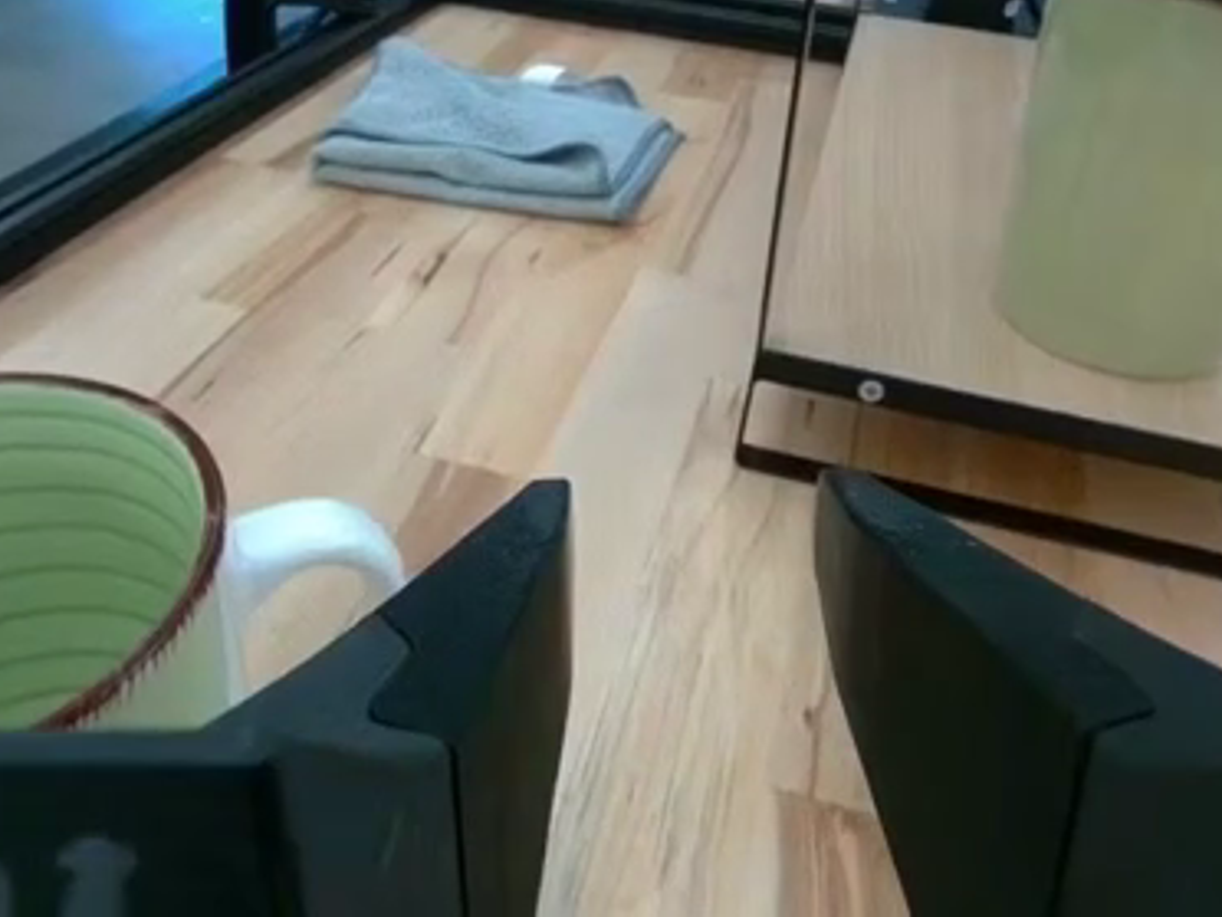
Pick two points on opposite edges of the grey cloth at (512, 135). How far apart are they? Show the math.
True span: about 15.9 cm
Opposite edges: (349, 108), (663, 161)
Apparent span = sqrt((663 - 349)^2 + (161 - 108)^2) = 318 px
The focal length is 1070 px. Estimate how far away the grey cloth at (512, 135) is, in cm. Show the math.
Distance from the camera = focal length * true span / apparent span = 1070 * 15.9 / 318 = 53.5 cm
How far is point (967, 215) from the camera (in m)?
0.418
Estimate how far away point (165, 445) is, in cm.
17.9
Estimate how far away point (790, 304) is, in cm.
35.2
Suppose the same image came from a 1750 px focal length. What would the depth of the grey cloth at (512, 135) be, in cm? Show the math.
Distance from the camera = focal length * true span / apparent span = 1750 * 15.9 / 318 = 87.5 cm
